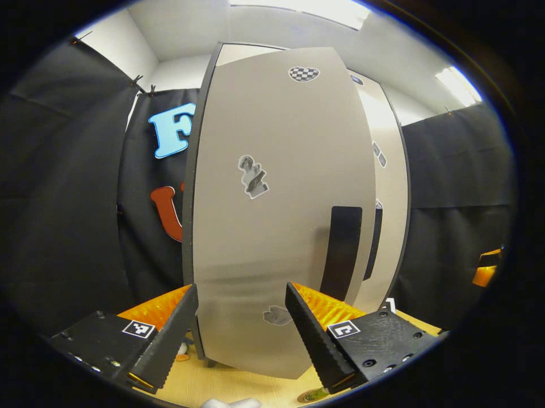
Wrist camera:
<question>Farther one, pixel (159, 175) or pixel (202, 175)?</question>
<answer>pixel (159, 175)</answer>
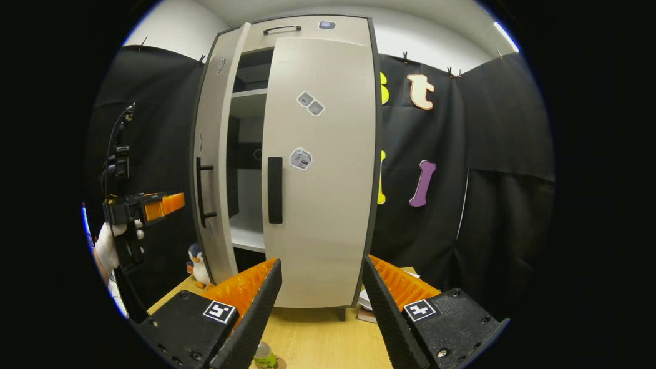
<question>Farther one, pixel (184, 276) or pixel (316, 116)?</question>
<answer>pixel (184, 276)</answer>
